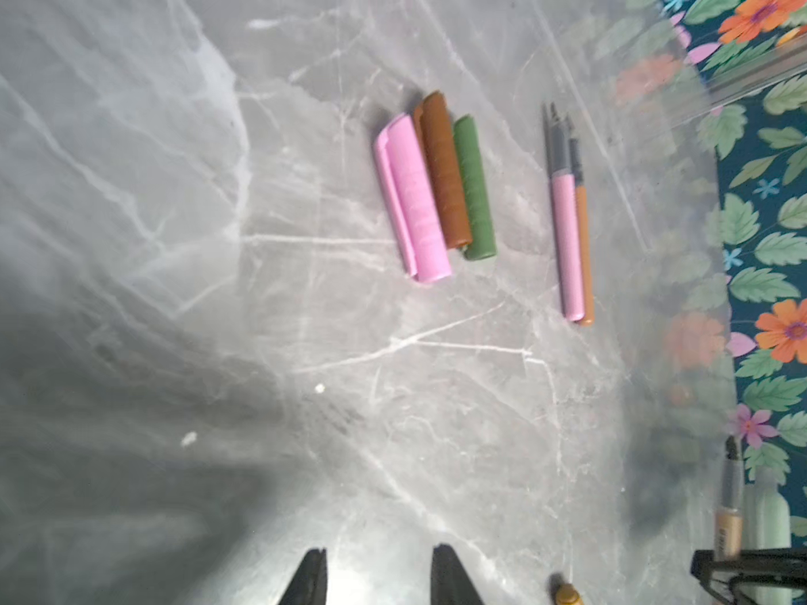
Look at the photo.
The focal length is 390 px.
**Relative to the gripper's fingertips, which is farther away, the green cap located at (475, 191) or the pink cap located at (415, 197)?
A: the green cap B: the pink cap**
A

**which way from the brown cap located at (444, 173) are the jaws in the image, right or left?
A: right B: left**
B

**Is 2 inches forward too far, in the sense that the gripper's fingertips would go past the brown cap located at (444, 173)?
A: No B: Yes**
A

